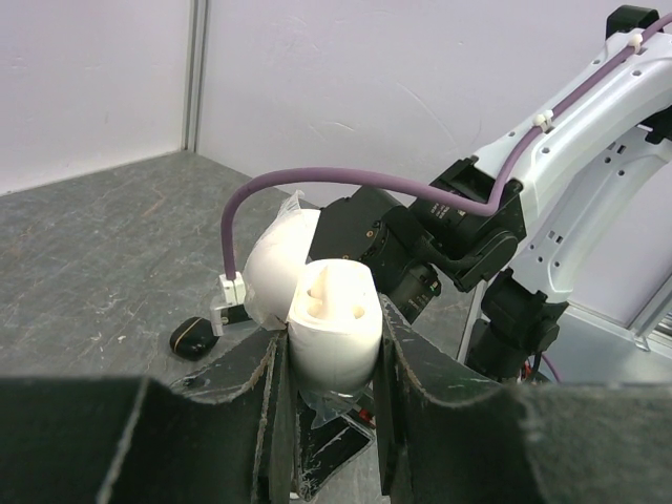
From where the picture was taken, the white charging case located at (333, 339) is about 9.5 centimeters away.
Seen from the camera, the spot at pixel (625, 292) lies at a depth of 74.0 centimeters.
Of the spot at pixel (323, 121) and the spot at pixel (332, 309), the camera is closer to the spot at pixel (332, 309).
